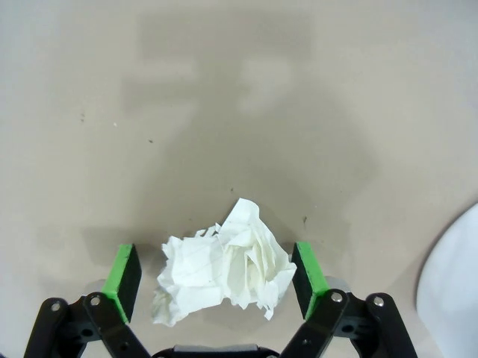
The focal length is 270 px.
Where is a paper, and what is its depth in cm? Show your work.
Pixel: (234, 260)
Opposite edges: (166, 265), (288, 256)
Apparent size = √((288 − 166)² + (265 − 256)²) = 122 px
Real size ≈ 5.8 cm
Depth = focal length × real size ÷ apparent size = 270 × 5.8 ÷ 122 = 12.8 cm
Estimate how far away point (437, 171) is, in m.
0.138
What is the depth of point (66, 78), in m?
0.105
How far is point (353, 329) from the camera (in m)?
0.091
